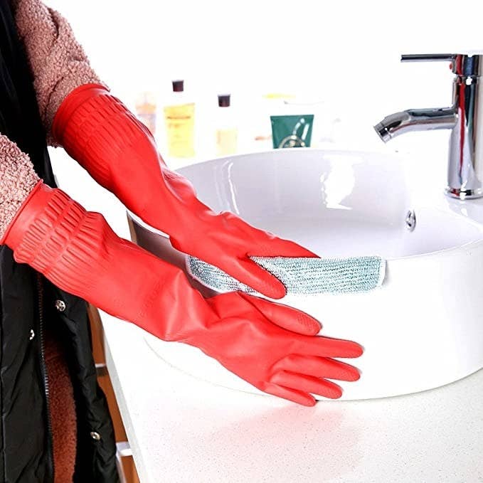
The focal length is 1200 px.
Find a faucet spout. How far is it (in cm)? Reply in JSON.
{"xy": [415, 121], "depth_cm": 156.4}
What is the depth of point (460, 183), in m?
1.60
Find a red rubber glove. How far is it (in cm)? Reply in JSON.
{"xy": [161, 188], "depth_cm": 140.2}
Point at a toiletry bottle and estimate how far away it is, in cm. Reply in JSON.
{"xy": [180, 123], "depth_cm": 203.8}
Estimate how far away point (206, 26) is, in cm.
219.8
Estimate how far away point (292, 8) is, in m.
2.15
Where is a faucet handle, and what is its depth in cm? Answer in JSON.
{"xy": [427, 57], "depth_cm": 152.8}
